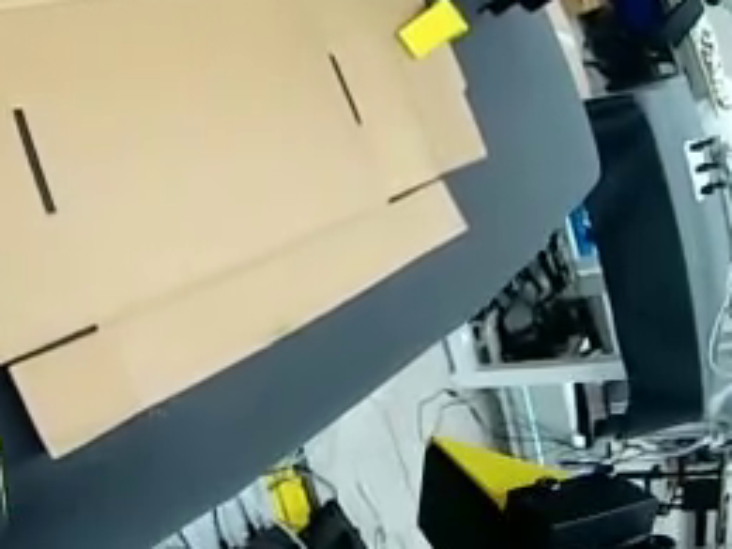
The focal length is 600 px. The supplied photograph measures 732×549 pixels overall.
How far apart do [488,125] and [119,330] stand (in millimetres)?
361

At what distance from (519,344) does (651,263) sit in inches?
27.57

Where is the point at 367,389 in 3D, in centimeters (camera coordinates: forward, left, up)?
(31.9, -0.2, -6.2)

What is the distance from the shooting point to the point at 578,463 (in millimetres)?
1691

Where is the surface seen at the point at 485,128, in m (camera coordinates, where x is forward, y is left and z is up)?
(0.474, -0.102, 0.117)

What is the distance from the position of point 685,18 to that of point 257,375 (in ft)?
12.59

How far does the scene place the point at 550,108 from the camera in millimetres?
611

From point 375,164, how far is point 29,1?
212mm

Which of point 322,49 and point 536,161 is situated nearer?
point 322,49

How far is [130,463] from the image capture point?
8.28 inches

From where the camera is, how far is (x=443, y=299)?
0.39 m

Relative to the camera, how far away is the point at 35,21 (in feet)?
0.65

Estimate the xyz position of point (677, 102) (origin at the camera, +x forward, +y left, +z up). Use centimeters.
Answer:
(149.2, -92.0, 45.3)

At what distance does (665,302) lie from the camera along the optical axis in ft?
3.93

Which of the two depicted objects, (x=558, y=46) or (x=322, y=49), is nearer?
(x=322, y=49)

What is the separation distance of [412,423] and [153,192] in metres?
1.43

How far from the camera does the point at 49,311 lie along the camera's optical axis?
0.19 metres

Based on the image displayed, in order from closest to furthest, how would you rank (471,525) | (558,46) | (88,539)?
(471,525) < (88,539) < (558,46)

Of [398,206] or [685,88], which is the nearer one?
[398,206]

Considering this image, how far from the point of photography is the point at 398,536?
4.911ft

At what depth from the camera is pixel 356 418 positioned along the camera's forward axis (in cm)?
141.9

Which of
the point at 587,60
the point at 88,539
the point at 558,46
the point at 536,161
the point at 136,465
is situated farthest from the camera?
the point at 587,60

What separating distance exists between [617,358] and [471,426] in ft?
1.78
